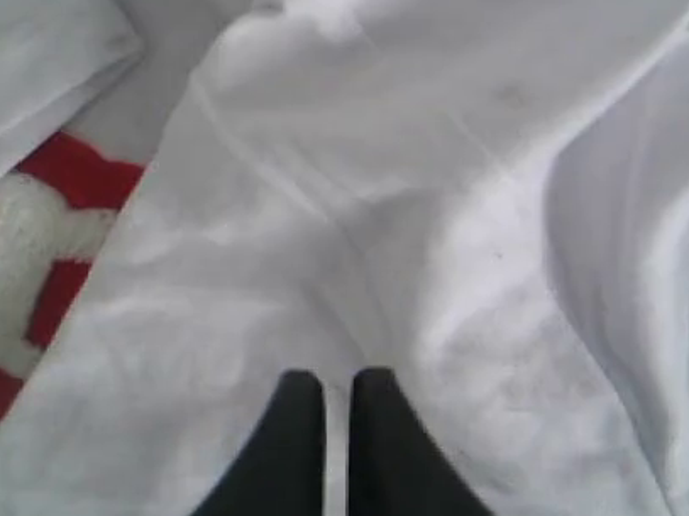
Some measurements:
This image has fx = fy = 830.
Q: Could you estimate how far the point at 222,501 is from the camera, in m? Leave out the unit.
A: 0.083
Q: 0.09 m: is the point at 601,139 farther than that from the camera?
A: yes
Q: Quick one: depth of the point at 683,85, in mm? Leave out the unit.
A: 162
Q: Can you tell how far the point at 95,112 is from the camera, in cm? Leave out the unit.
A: 17.7
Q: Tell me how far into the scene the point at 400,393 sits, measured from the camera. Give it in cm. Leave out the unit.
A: 11.0
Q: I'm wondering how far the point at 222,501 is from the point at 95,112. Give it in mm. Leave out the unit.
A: 116
